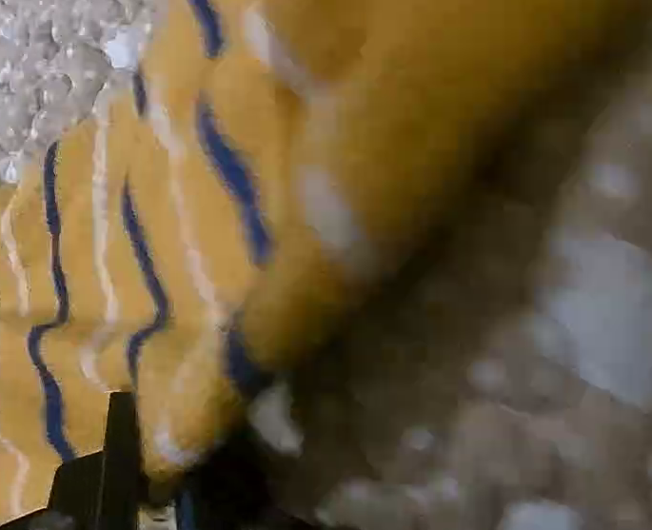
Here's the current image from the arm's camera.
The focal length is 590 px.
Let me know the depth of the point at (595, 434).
roughly 3.5 in
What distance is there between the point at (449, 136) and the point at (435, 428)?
roughly 1.9 in
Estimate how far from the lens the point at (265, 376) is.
roughly 3.9 in
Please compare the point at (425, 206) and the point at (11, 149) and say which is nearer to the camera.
the point at (425, 206)
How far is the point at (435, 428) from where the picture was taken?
roughly 4.0 in
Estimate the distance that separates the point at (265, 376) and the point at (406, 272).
roughly 1.3 in
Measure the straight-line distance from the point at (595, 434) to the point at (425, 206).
roughly 1.9 in
